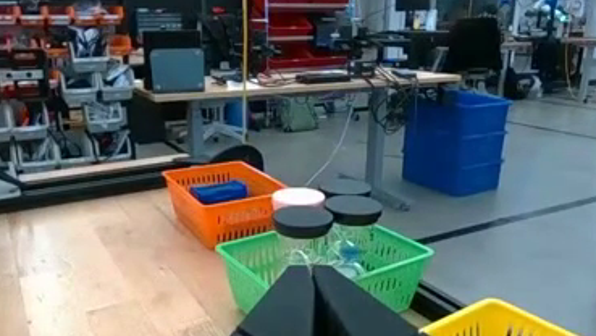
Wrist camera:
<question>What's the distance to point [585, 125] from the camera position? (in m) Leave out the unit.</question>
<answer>4.56</answer>
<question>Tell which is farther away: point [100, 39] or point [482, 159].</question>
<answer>point [482, 159]</answer>
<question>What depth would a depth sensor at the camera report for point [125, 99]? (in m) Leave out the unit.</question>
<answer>2.22</answer>
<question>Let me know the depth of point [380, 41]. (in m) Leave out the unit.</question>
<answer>3.29</answer>
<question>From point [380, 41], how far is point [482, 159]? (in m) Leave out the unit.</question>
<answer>0.95</answer>
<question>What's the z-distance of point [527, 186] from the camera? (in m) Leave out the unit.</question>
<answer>3.11</answer>
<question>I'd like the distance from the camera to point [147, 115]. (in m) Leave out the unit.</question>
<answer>2.90</answer>
